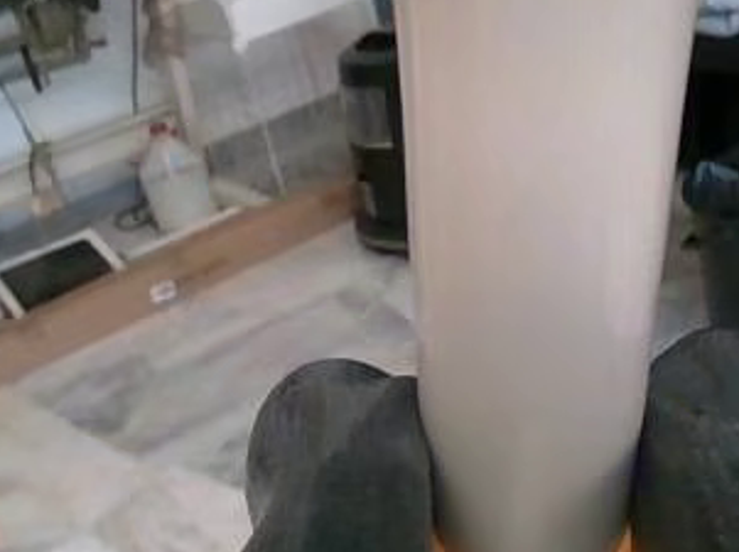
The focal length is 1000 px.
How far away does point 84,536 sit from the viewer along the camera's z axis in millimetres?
1374

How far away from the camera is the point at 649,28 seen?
0.07 meters

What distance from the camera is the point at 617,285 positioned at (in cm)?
7.5

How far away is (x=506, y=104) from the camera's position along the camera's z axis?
2.73 inches

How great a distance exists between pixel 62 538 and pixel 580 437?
141.5 cm

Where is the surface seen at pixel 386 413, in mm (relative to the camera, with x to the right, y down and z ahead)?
(2, 12, 86)

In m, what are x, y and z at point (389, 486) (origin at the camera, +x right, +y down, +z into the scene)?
(0.002, 0.016, 0.076)

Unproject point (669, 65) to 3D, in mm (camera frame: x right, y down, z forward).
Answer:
(21, -15, 70)

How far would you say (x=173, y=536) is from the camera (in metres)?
1.33

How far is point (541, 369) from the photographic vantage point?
0.08 metres

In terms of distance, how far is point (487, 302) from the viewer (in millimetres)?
76

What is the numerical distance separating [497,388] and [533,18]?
0.03m

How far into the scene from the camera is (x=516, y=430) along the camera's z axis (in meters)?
0.08

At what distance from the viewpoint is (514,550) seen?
0.09 m
